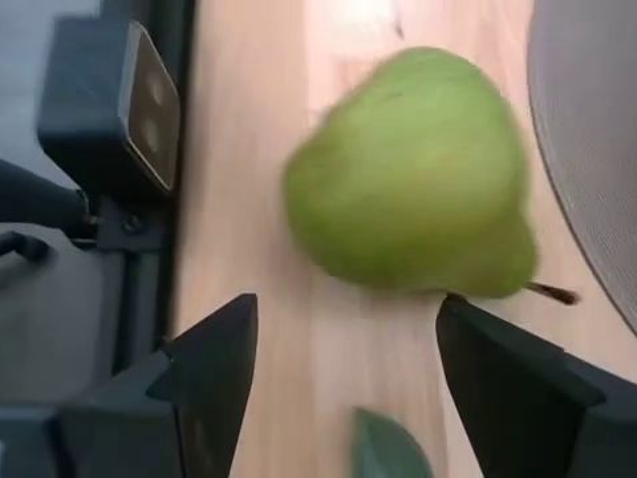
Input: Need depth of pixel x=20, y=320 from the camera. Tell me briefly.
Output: Looks like 0.789 m.
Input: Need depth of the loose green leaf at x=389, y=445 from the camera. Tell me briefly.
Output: Looks like 0.143 m.
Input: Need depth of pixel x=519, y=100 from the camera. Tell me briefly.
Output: Looks like 0.196 m.
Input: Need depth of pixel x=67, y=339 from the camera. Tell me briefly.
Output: Looks like 0.789 m.
